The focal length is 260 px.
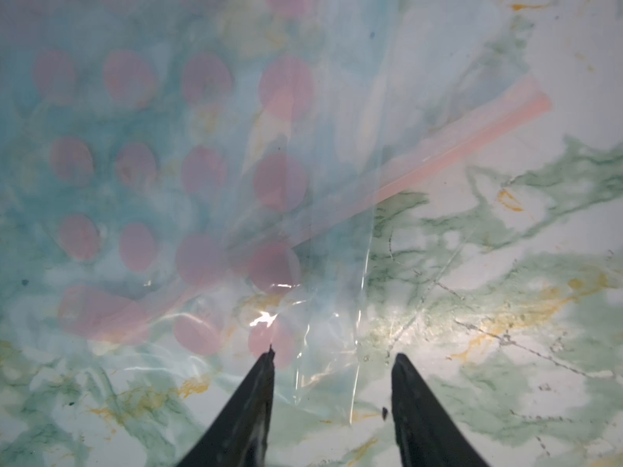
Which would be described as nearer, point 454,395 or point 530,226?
point 530,226

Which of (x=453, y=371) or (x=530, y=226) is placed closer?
(x=530, y=226)

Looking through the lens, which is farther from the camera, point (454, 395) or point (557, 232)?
point (454, 395)

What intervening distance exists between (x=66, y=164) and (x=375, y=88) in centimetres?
17.5

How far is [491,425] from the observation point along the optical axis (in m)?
0.133

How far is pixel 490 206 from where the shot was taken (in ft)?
0.368

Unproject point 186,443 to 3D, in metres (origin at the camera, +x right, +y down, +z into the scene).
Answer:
(-0.079, 0.124, 0.178)

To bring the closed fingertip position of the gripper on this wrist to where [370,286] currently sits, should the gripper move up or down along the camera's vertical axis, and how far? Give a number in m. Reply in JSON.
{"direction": "up", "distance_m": 0.021}

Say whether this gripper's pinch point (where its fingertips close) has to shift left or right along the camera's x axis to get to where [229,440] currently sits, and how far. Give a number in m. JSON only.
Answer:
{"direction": "left", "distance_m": 0.025}

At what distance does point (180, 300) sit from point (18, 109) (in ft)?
0.447

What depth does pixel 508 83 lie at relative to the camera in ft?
0.332

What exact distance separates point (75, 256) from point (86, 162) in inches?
2.16

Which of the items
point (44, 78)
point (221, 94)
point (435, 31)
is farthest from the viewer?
point (44, 78)

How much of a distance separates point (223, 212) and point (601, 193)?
0.567 ft

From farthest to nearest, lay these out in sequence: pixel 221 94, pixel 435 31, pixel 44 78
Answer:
pixel 44 78
pixel 221 94
pixel 435 31

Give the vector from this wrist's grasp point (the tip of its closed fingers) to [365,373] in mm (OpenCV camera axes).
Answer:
(23, 25, 45)

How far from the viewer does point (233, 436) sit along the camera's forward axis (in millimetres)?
65

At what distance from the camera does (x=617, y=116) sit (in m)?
0.095

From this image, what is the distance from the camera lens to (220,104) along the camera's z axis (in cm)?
12.9

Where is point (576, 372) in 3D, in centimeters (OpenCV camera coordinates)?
(12.5, 6.1, 11.8)

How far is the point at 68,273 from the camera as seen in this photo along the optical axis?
172 mm

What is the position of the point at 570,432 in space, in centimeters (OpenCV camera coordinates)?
(12.7, 9.2, 12.5)

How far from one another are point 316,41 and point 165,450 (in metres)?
0.244

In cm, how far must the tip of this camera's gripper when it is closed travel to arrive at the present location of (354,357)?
5.0

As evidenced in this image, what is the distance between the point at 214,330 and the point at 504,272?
0.506 feet

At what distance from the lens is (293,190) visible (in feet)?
0.428

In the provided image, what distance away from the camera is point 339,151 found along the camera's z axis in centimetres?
12.2
